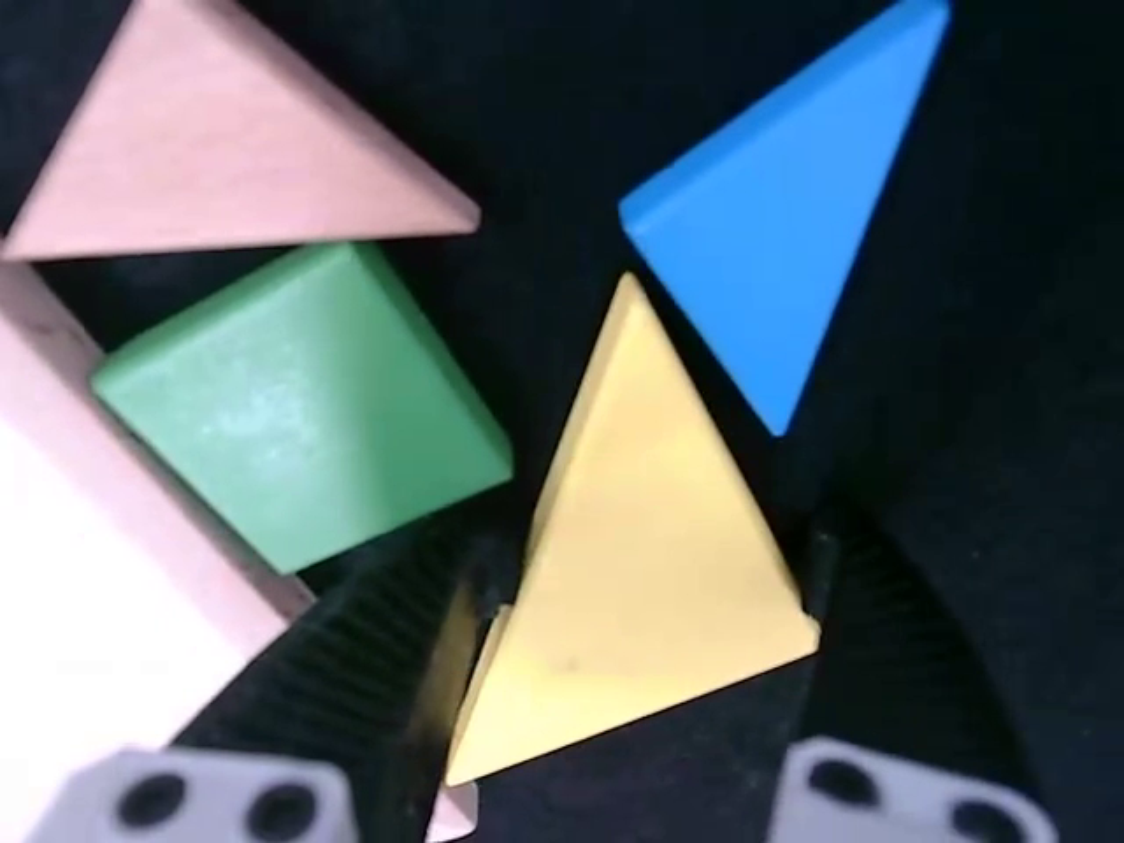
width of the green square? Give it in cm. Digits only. 3.5
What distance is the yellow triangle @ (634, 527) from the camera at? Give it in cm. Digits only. 10.5
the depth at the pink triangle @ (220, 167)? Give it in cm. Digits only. 7.3
